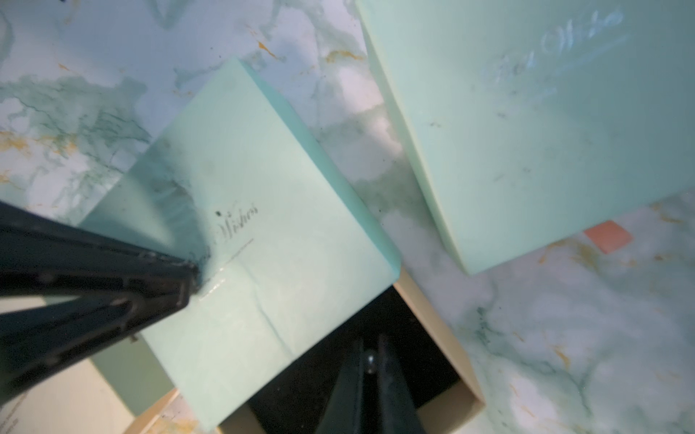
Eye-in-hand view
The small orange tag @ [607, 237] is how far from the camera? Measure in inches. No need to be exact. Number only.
3

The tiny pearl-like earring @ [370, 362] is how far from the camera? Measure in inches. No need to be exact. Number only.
3

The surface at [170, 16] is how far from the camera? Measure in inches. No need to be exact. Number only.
5

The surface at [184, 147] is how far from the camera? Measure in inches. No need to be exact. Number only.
3

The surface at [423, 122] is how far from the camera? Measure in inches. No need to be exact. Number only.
3

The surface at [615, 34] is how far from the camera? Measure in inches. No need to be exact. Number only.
3

